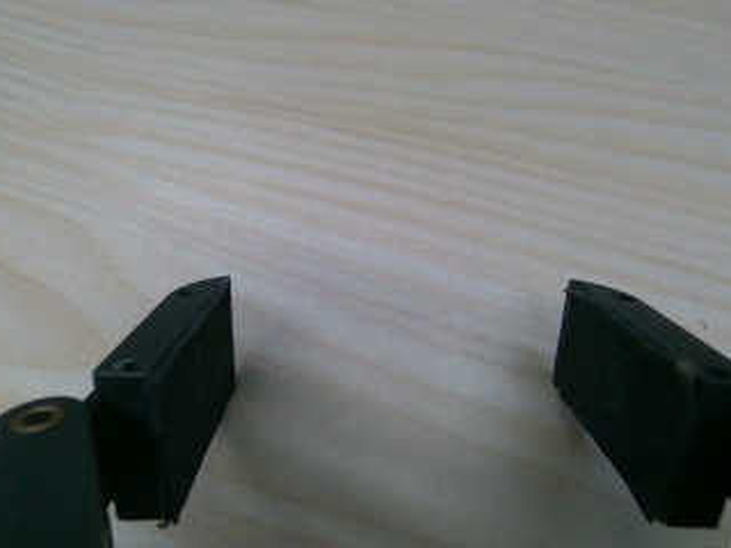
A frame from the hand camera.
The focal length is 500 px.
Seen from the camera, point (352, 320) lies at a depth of 11.1 cm.
